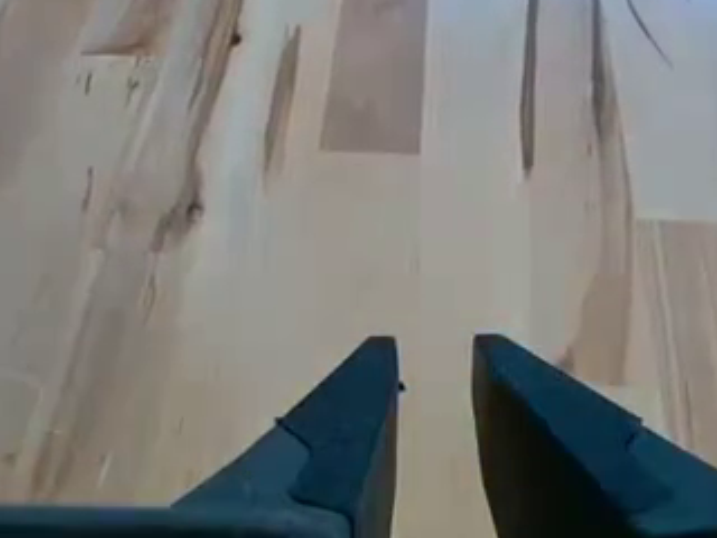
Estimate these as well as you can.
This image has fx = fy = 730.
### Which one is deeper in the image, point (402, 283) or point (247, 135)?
Point (247, 135).

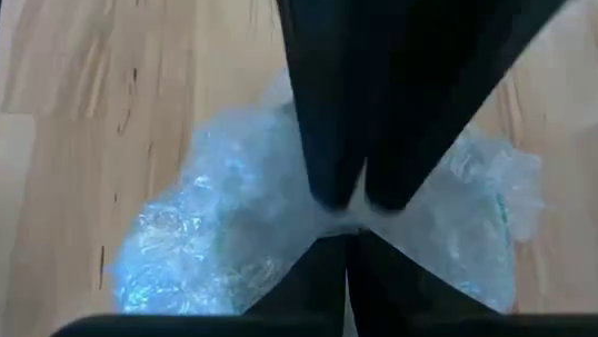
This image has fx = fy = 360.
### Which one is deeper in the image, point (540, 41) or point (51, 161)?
Point (540, 41).

